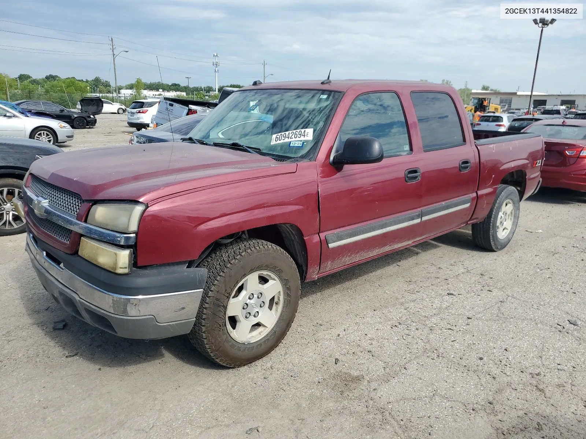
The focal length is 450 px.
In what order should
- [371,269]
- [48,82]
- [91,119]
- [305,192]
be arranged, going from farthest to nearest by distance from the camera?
1. [48,82]
2. [91,119]
3. [371,269]
4. [305,192]

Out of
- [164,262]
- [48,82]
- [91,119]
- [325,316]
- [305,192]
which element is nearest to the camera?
[164,262]

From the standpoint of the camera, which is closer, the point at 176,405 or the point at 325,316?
the point at 176,405

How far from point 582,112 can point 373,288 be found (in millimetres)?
17077

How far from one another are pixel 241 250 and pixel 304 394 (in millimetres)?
951

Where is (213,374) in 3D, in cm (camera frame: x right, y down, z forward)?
(-51, 100, 292)

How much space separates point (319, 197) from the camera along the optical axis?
3.21 m

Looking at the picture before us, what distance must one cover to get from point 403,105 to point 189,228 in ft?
7.89

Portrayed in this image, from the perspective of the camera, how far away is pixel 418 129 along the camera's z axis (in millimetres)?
4094

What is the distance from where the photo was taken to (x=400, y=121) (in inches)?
157

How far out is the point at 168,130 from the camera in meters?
7.76

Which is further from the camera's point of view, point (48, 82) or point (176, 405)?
point (48, 82)

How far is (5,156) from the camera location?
540 centimetres

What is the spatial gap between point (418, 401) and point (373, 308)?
1252 millimetres

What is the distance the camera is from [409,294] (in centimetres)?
422

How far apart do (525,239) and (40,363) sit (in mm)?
5867

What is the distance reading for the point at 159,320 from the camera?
8.24 feet

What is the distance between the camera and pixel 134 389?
108 inches

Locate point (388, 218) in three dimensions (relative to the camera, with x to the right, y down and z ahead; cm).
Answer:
(80, -1, 382)

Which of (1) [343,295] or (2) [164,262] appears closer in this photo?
(2) [164,262]

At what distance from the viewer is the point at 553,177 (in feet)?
27.6

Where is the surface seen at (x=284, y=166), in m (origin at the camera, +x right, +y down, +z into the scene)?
(-0.06, -0.36, 3.07)

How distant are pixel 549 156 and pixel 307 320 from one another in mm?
6973
